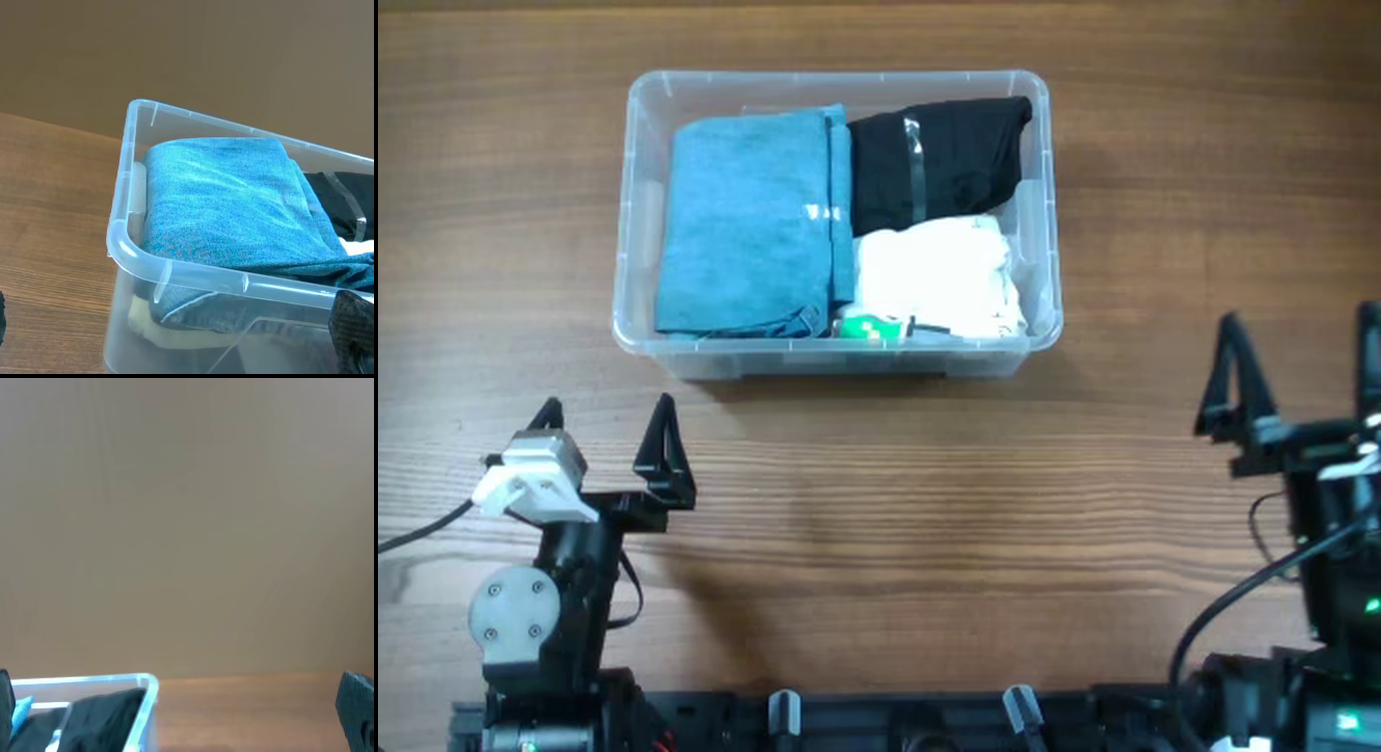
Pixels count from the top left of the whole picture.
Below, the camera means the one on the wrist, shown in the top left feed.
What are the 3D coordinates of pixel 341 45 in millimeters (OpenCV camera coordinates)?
(251, -231, 559)

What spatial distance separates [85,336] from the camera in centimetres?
26.6

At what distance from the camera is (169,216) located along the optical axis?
0.807 ft

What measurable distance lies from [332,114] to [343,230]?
340 millimetres

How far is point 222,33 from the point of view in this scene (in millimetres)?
529

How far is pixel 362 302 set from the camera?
0.084m

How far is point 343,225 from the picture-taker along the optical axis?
35.7cm

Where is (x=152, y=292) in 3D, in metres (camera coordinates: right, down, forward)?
(-0.021, 0.063, 0.199)

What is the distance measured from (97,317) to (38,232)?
0.121m

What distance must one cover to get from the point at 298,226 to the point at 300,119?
383mm

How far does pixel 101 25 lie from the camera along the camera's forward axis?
50.2cm

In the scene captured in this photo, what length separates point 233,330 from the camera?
0.215m

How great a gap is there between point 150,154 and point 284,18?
338 millimetres

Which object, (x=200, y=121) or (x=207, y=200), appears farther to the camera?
(x=200, y=121)

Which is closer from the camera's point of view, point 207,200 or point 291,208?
point 207,200

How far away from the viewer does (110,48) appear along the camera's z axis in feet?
1.710

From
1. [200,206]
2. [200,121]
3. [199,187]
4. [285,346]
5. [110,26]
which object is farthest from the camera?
[110,26]
